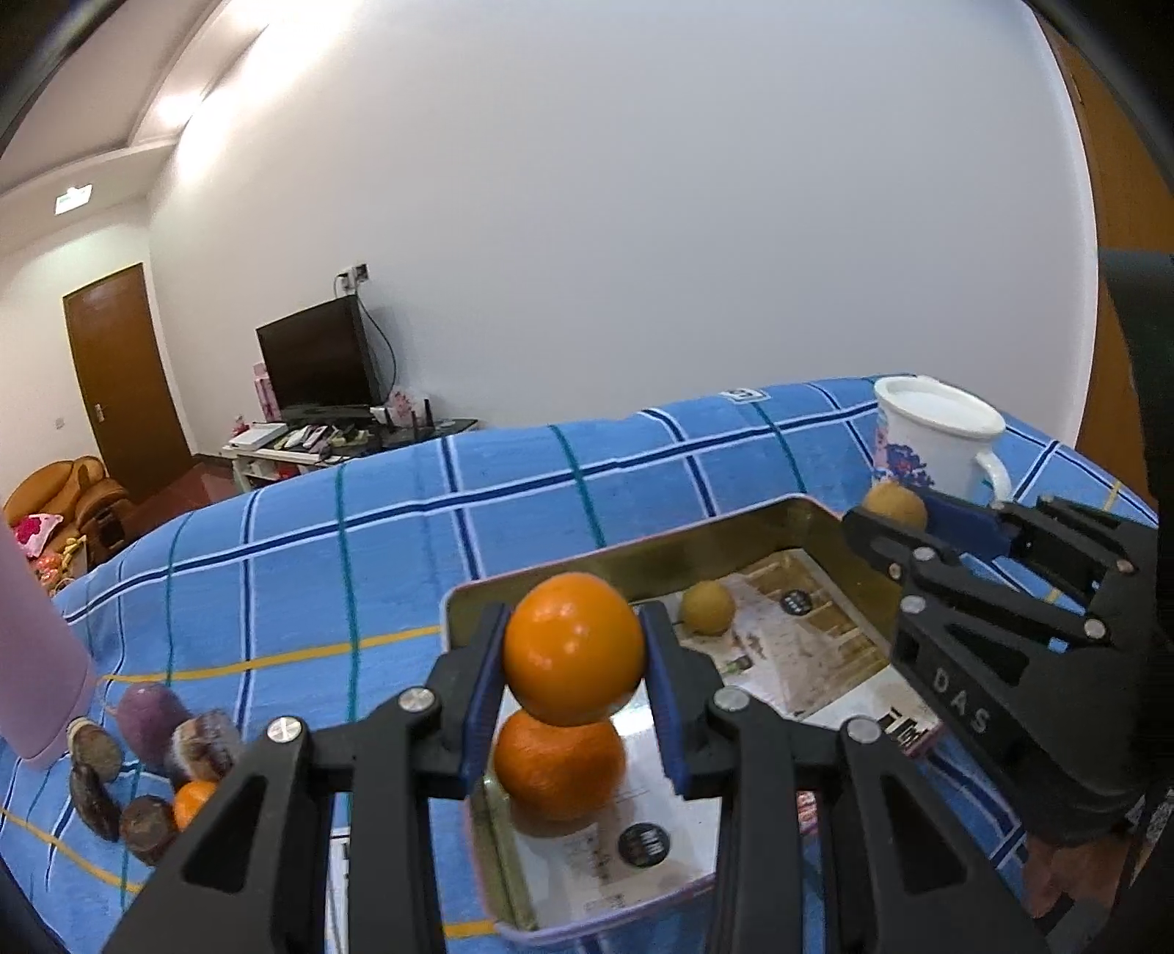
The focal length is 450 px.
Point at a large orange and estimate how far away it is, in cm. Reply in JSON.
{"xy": [572, 654], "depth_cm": 9.4}
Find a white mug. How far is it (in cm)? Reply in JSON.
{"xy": [935, 432], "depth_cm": 19.3}
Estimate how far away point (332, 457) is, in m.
1.421
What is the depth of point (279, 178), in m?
1.332
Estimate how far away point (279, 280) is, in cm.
162.7
